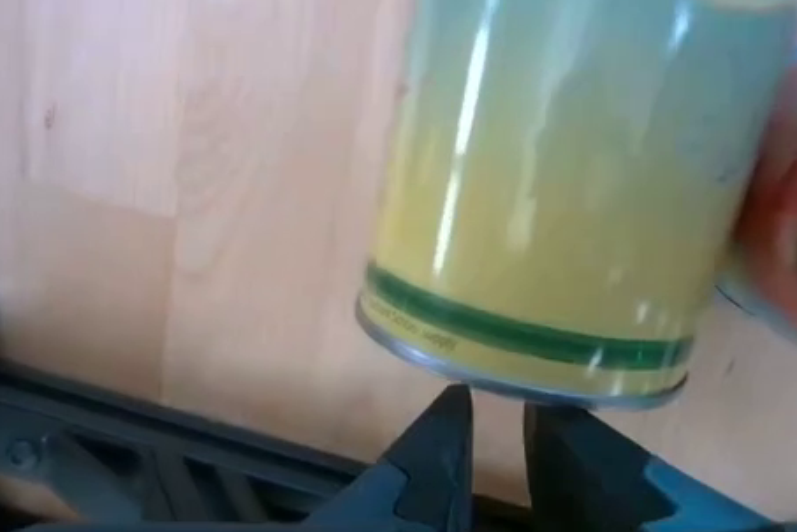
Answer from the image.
From the fingertips, the distance to the can at pixel (586, 90) comes to 6.0 cm.
